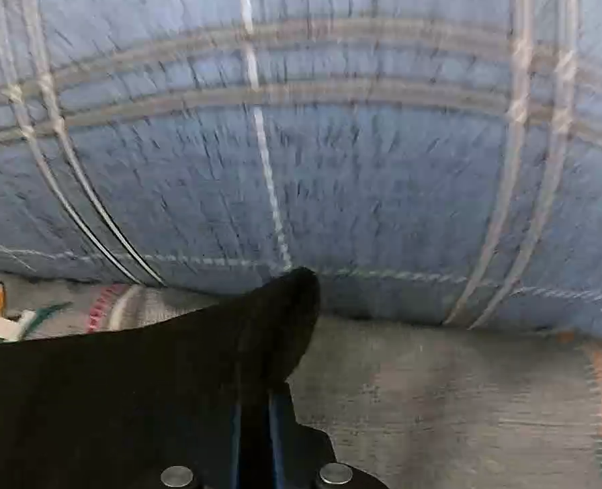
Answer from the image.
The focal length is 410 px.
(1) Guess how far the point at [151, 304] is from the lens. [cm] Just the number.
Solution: 16.7
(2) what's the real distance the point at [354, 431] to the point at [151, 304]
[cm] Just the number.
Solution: 9.8
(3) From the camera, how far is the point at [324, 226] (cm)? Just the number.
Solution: 13.2
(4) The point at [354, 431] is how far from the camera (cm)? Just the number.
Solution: 13.1
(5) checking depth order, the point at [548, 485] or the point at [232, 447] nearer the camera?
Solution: point at [232, 447]
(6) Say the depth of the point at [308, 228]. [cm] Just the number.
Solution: 13.3
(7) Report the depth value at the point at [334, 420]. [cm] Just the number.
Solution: 13.4
